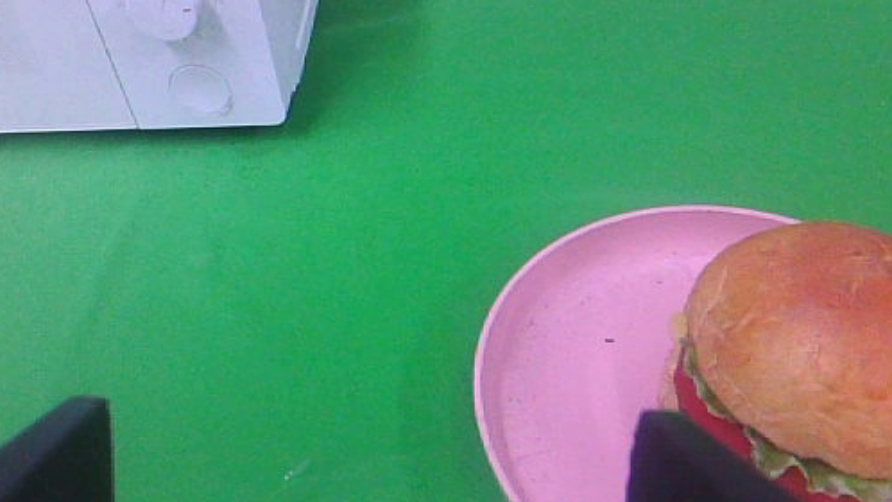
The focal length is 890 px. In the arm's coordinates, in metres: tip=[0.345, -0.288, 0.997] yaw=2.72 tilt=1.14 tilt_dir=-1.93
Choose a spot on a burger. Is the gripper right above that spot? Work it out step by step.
Burger: at (826, 363)
Spot straight below the gripper: below the picture
Offset right in the picture ≈ 0.130 m
Offset up in the picture ≈ 0.109 m
Picture right, in the arm's axes = (cos(yaw), sin(yaw)) = (cos(2.72), sin(2.72)) = (-0.912, 0.409)
Picture up, in the arm's axes = (-sin(yaw), cos(yaw)) = (-0.409, -0.912)
Move = offset right × picture right + offset up × picture up = 0.130 × (-0.912, 0.409) + 0.109 × (-0.409, -0.912) = (-0.163, -0.046) m
Target = tip + move = (0.345, -0.288) + (-0.163, -0.046) = (0.182, -0.334) m
Distance to move = √((-0.163)² + (-0.046)²) = 0.169 m
Lined up (within 0.02 m)? 0.169 ≥ 0.02, so no
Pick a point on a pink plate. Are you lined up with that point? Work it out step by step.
Pink plate: at (593, 355)
Spot straight below the gripper: below the picture
Offset right in the picture ≈ 0.076 m
Offset up in the picture ≈ 0.187 m
Picture right, in the arm's axes = (cos(yaw), sin(yaw)) = (cos(2.72), sin(2.72)) = (-0.912, 0.409)
Picture up, in the arm's axes = (-sin(yaw), cos(yaw)) = (-0.409, -0.912)
Move = offset right × picture right + offset up × picture up = 0.076 × (-0.912, 0.409) + 0.187 × (-0.409, -0.912) = (-0.146, -0.139) m
Target = tip + move = (0.345, -0.288) + (-0.146, -0.139) = (0.199, -0.427) m
Distance to move = √((-0.146)² + (-0.139)²) = 0.202 m
Lined up (within 0.02 m)? 0.202 ≥ 0.02, so no
